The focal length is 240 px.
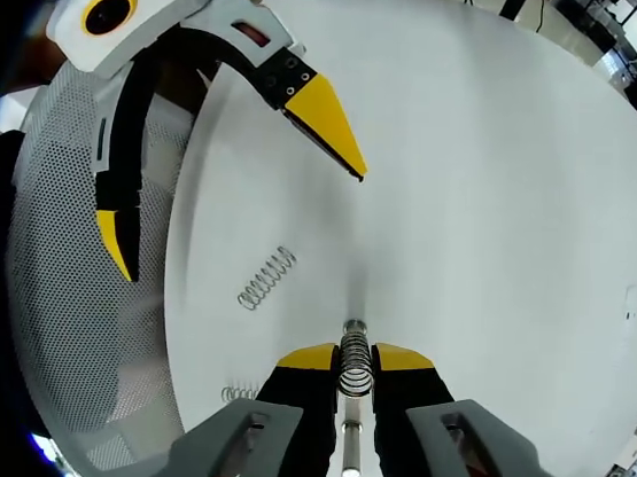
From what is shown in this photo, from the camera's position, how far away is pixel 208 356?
0.574ft

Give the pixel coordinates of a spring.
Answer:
[357,370]

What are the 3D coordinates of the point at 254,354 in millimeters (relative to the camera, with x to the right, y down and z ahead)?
(-52, 90, 170)

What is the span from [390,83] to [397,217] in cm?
13.1

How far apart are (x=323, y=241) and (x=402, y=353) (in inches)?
4.02

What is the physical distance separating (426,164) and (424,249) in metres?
0.068

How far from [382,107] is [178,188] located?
19.8 centimetres

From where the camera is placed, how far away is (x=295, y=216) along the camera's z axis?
0.588ft

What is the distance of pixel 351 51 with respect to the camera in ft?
0.645

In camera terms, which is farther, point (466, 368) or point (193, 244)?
point (193, 244)

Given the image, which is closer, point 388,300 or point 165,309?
point 388,300

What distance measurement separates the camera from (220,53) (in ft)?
0.307

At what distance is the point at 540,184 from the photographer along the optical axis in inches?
6.07

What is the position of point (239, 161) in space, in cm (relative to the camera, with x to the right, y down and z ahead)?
(-6.9, -6.5, 19.3)

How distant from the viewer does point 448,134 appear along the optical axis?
17.2cm

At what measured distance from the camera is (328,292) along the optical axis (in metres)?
0.169

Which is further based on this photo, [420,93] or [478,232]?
[420,93]

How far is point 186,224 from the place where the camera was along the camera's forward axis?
0.192m
